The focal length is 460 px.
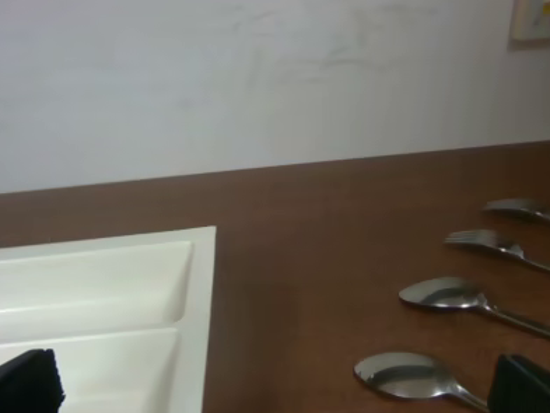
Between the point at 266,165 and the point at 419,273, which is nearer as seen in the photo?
the point at 419,273

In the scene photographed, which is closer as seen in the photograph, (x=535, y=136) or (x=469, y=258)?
(x=469, y=258)

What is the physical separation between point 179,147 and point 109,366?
0.363 m

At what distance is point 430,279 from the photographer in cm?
39.7

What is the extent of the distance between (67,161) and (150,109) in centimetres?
13.8

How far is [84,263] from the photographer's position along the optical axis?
0.387 metres

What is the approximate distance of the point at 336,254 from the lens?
44.0cm

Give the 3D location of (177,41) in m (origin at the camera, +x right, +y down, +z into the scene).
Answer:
(-0.120, -0.202, 0.555)

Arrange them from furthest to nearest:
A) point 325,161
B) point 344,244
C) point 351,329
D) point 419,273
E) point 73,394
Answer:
point 325,161
point 344,244
point 419,273
point 351,329
point 73,394

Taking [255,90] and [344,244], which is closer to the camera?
[344,244]

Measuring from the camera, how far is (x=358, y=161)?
62.9cm

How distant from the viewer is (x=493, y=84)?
0.605m

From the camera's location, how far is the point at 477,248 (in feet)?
1.418

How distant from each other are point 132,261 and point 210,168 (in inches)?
10.48

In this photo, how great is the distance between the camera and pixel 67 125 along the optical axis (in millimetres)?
591

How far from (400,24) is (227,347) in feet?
1.453

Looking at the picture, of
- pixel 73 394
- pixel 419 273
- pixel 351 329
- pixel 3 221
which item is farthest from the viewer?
pixel 3 221

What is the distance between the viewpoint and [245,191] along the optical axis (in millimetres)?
575

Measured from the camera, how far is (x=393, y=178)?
576mm

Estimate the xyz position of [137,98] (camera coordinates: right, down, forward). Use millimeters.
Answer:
(-176, -139, 582)

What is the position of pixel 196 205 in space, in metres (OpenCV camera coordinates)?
(-0.094, -0.002, 0.550)

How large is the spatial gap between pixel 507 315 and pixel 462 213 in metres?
0.161

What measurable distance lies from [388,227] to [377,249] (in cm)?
4.4
